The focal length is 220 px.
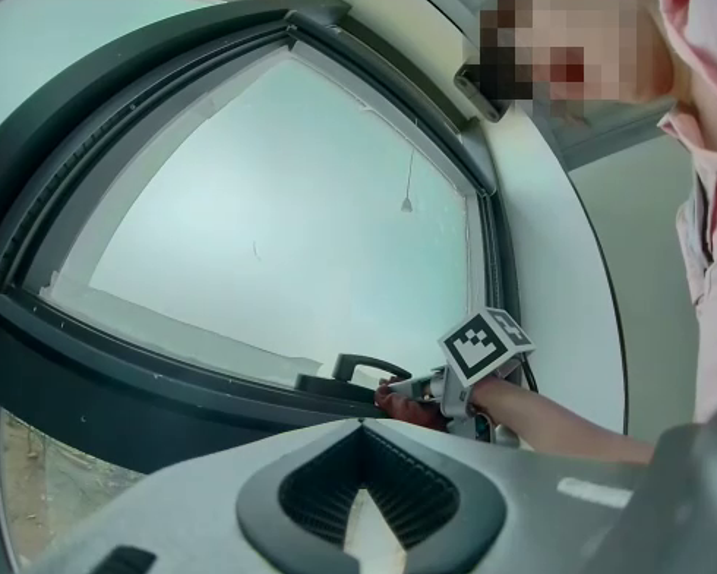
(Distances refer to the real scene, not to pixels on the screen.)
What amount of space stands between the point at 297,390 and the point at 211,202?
274mm

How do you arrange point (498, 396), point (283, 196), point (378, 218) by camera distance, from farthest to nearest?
point (378, 218) > point (283, 196) > point (498, 396)

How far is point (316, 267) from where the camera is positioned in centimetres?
33.7

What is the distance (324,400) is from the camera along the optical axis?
0.753 feet

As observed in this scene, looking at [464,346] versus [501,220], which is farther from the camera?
[501,220]

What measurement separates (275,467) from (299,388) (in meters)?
0.195

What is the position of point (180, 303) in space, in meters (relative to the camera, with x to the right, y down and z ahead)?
(-0.206, 0.015, 0.216)

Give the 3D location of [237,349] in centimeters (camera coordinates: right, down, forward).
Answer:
(-14.6, 7.3, 24.0)

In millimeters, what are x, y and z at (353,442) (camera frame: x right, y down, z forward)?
(-2, 71, 86)

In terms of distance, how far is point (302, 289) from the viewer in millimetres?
313

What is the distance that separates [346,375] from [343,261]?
7.26 inches

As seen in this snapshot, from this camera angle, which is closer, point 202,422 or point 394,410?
point 202,422

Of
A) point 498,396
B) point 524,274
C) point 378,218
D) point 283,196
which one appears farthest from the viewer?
point 524,274

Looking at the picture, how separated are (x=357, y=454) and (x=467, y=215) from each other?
823 millimetres

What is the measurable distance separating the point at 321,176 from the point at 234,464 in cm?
42.9

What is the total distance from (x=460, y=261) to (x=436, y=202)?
0.609ft

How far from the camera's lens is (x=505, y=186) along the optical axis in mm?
748

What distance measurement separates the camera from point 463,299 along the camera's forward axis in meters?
0.580

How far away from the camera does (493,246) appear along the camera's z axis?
61.9 cm

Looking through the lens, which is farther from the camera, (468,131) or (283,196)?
(468,131)

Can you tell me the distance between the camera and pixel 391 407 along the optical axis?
0.877 ft

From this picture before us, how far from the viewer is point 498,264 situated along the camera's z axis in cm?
59.1

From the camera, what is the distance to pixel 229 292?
0.831ft
